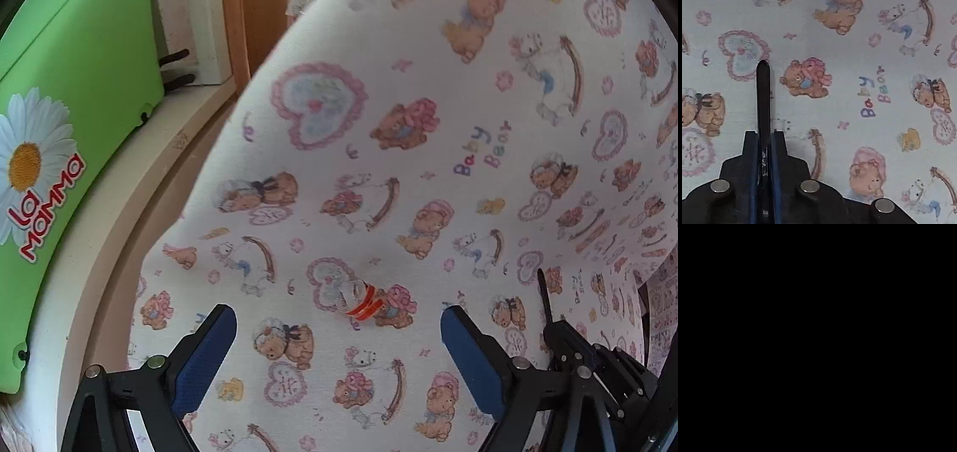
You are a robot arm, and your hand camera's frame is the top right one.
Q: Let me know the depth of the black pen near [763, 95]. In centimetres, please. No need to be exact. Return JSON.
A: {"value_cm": 14}
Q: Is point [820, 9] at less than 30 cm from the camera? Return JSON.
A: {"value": true}
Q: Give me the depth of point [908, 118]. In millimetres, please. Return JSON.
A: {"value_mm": 159}
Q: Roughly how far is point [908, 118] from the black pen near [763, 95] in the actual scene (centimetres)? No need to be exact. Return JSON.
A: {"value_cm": 10}
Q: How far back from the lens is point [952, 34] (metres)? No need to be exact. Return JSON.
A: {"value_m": 0.15}
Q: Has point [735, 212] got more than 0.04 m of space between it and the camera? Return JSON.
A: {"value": true}
